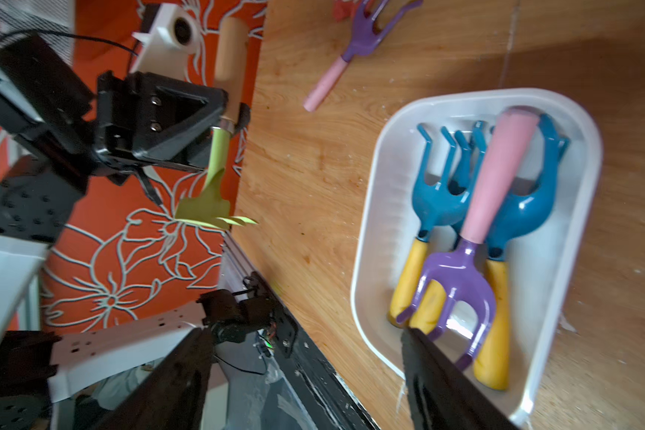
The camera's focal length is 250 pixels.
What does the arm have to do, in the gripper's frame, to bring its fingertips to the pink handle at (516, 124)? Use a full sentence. Reaching the pink handle at (516, 124) means the fingers travel 152 millimeters right, 52 millimeters up and 129 millimeters forward.
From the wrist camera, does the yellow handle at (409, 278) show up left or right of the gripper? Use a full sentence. Measured against the claw, the yellow handle at (409, 278) lies right.
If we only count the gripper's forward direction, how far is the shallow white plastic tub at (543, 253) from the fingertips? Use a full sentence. Measured along the approach axis, the fingertips are short of the shallow white plastic tub by 110 millimeters.
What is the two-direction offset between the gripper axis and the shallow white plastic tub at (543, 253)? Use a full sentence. To center the shallow white plastic tub at (543, 253) on the tool axis, the gripper moves 195 millimeters right and 44 millimeters down.
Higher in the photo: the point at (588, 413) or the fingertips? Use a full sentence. The fingertips are higher in the photo.
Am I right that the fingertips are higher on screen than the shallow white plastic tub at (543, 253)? No.
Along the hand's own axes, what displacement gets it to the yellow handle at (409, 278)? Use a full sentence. In the end effector's own frame, reaching the yellow handle at (409, 278) takes a move of 107 millimeters right, 108 millimeters down and 151 millimeters forward.
